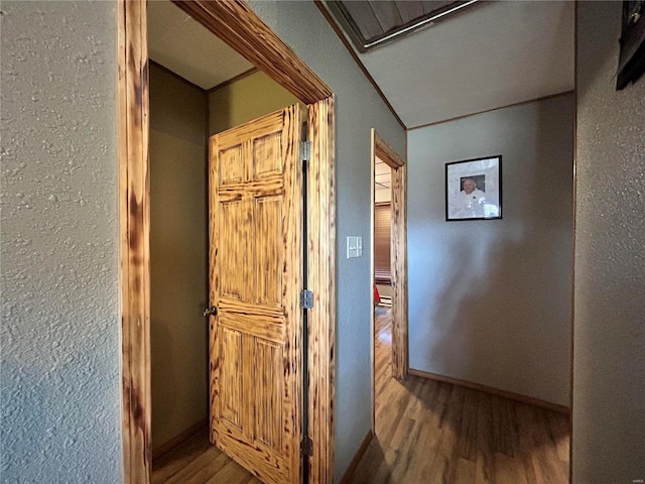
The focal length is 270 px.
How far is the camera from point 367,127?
183cm

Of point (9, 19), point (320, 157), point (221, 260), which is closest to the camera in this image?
point (9, 19)

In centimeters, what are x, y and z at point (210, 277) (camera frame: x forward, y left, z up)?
(180, 76, -24)

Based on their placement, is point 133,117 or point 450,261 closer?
point 133,117

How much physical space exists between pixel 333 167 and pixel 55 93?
3.38 ft

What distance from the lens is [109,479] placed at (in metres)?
0.56

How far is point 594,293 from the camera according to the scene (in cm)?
103

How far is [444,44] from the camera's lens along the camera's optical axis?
1561mm

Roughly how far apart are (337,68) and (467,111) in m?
1.54

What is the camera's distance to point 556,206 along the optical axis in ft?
6.85

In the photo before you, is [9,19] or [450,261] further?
[450,261]

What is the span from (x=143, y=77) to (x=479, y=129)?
264cm

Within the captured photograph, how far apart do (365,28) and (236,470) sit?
2.66 meters

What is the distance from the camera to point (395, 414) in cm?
215

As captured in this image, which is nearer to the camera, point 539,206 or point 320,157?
point 320,157

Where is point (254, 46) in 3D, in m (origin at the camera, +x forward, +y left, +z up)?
(0.96, 0.24, 0.70)

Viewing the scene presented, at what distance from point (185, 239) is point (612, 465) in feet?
7.58

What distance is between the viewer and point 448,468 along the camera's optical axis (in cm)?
163

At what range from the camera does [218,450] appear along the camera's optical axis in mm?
1788

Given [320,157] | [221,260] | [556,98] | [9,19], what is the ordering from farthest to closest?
[556,98] > [221,260] > [320,157] > [9,19]

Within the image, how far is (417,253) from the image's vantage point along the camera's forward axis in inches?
107

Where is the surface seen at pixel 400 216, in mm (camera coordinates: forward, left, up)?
(2670, -781, 257)

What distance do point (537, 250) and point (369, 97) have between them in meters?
1.81
